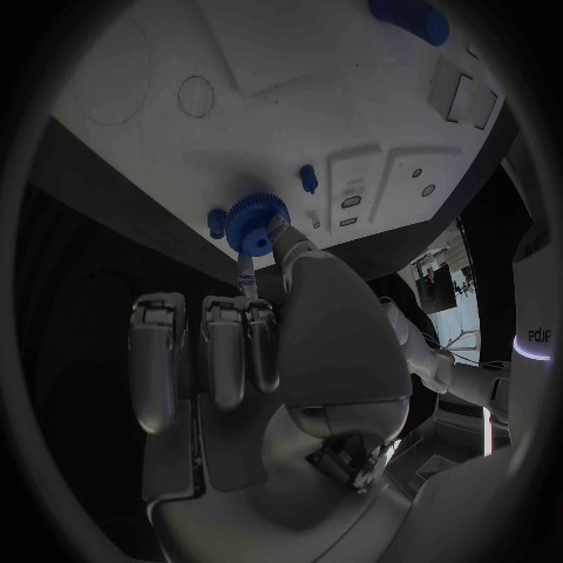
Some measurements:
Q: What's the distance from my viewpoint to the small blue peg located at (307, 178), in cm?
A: 13 centimeters.
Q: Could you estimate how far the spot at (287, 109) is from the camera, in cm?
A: 8 centimeters.
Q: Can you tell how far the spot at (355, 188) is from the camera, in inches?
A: 6 inches.
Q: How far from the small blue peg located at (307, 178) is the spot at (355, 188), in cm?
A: 6 centimeters.
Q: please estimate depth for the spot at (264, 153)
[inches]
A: 4 inches.
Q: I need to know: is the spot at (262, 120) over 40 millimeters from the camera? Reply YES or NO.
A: YES.
